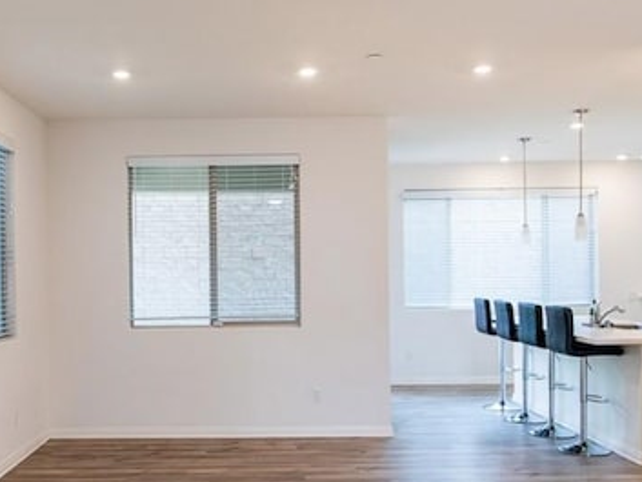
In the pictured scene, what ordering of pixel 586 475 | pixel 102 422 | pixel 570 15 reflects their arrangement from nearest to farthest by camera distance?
pixel 570 15 → pixel 586 475 → pixel 102 422

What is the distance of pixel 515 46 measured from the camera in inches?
157

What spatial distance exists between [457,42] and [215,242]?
2703 mm

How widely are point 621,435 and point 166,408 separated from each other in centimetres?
353

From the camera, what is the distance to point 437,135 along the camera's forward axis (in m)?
6.57

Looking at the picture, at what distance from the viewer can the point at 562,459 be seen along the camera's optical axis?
4986 millimetres

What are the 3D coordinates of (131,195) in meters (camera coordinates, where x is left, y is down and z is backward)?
(1.61, -0.38, -5.60)

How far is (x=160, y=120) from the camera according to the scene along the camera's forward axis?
5.60 meters

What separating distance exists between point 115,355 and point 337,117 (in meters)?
2.74

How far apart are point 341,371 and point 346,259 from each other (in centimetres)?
95

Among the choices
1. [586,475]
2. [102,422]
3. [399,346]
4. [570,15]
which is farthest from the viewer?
[399,346]

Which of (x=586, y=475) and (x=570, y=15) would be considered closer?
(x=570, y=15)

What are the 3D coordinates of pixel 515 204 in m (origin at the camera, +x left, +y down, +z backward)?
(-2.32, -0.43, -8.41)

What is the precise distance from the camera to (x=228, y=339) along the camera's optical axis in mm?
5588

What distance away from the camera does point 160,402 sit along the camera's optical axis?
5505mm

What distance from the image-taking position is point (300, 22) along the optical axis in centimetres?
349

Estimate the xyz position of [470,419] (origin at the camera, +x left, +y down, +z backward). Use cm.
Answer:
(-135, 164, -627)

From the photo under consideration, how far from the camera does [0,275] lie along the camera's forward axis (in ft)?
15.2

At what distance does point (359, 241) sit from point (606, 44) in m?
2.36

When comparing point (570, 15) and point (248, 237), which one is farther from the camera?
point (248, 237)

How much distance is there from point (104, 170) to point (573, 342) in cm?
392

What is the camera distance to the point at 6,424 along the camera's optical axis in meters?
4.48

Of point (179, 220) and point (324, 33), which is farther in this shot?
point (179, 220)
